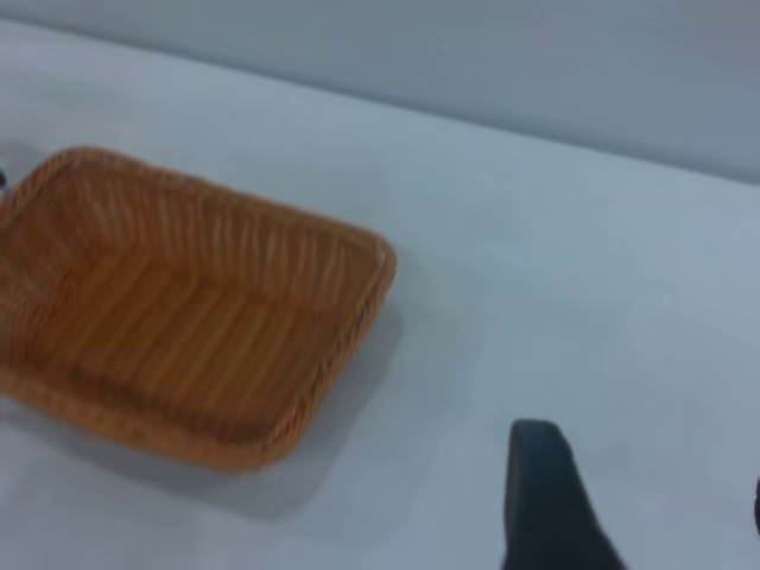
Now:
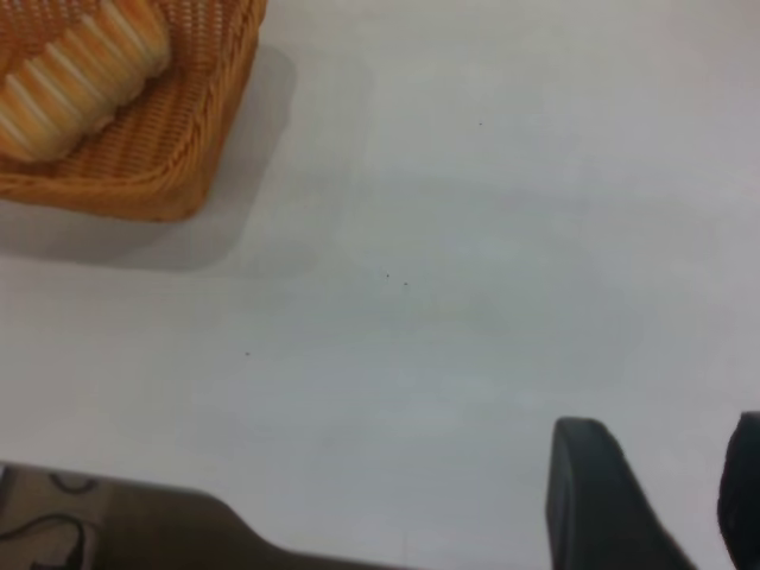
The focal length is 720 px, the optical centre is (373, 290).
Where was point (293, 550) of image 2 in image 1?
out of view
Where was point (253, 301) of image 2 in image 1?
[317, 568]
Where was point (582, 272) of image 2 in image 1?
out of view
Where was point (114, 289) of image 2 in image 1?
[189, 522]
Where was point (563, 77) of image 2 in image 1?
[664, 389]
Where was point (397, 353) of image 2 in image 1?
out of view
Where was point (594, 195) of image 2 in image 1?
[680, 530]
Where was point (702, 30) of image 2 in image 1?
out of view
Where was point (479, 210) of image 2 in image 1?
hidden
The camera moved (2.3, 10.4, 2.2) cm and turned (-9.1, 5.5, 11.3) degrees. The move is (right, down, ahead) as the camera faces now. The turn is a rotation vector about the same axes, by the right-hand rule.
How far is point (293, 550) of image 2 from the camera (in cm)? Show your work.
In image 1: out of view, so can't triangulate
Depth ≈ 39.4 cm
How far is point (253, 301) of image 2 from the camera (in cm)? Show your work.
In image 1: (317, 568)
Lens distortion: small
Without the rotation = (317, 568) rotated by (9.1, -5.5, -11.3) degrees = (294, 457)
Disparity in y = 457 − 301 = 156 px
Pixels from centre = 457 − 290 = 167 px
Depth = (focal length × move down − pixels from centre × move ahead) / disparity = (720 × 10.4 − 167 × 2.2) / 156 = (7488 − 367.4) / 156 = 7120.6 / 156 = 45.6 cm
